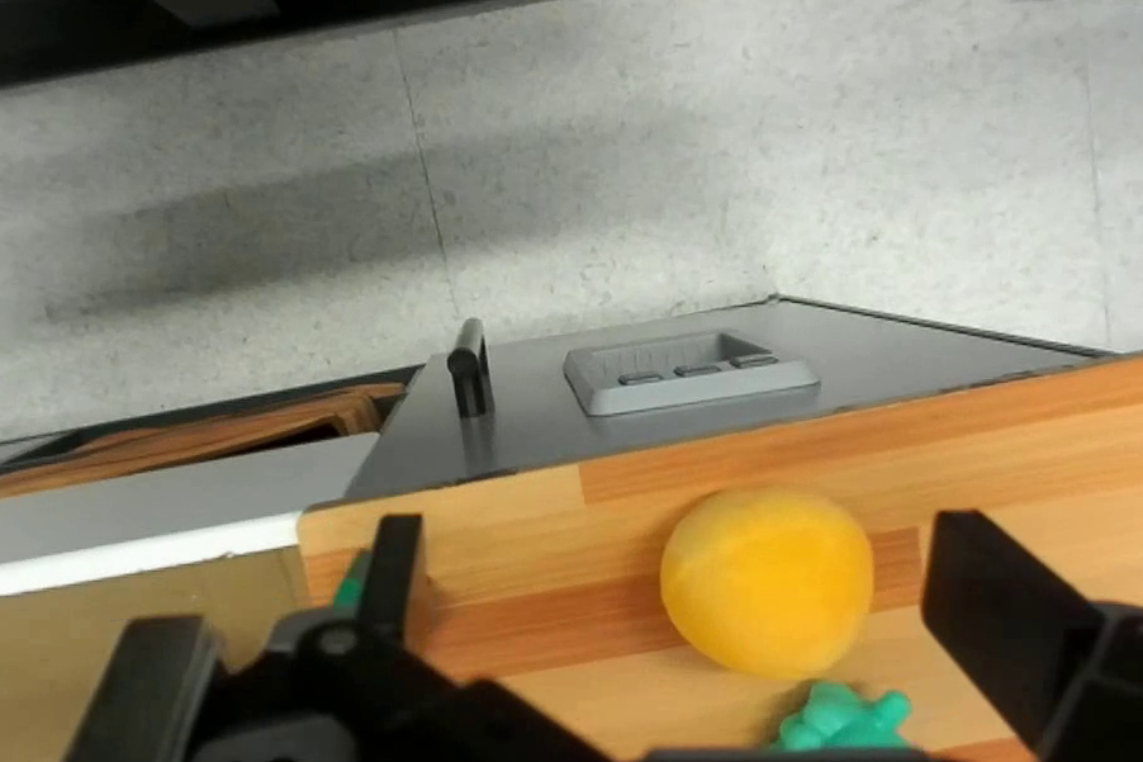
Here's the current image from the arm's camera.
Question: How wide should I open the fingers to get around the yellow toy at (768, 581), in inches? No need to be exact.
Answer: 3 in.

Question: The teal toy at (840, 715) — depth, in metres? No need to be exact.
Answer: 0.32 m.

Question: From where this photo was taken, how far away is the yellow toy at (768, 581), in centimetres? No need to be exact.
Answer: 30 cm.

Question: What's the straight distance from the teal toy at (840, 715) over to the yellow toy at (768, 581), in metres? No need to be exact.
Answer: 0.06 m.

